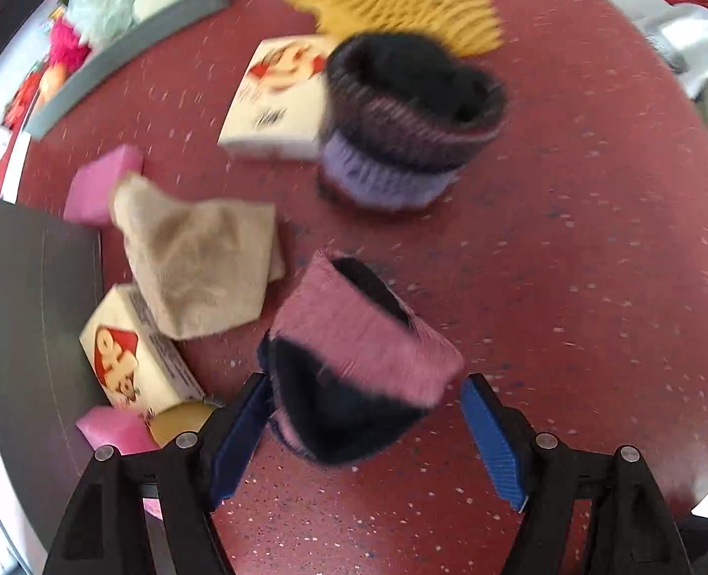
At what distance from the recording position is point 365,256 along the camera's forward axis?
5.13 inches

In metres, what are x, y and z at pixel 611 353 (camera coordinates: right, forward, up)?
(0.128, 0.112, -0.032)

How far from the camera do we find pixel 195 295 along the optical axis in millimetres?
105

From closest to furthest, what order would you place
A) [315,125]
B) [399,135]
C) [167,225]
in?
[399,135] < [167,225] < [315,125]

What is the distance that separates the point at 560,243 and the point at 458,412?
0.091 meters

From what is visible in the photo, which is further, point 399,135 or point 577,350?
point 577,350

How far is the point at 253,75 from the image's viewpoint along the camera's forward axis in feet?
0.406

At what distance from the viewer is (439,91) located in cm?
6.8

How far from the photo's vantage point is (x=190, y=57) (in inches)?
6.34

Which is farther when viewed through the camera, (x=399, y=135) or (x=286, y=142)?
(x=286, y=142)

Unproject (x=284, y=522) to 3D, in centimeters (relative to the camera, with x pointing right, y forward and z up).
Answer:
(-3.7, 12.1, -11.8)

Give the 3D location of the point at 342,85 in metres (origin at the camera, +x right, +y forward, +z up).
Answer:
(-0.003, 0.065, 0.050)

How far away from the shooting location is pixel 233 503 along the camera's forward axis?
0.409 feet

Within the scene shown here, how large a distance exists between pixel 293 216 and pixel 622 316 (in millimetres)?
171

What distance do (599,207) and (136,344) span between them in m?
0.234

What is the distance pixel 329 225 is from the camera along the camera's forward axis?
0.134m

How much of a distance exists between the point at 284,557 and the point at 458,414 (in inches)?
4.90

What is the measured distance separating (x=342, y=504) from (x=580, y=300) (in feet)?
0.484

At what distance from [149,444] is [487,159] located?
0.207m

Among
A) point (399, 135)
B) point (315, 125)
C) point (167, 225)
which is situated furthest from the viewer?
point (315, 125)

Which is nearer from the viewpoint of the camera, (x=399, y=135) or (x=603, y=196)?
(x=399, y=135)

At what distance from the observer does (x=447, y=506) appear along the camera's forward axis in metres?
0.114

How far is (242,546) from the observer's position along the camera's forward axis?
0.398ft
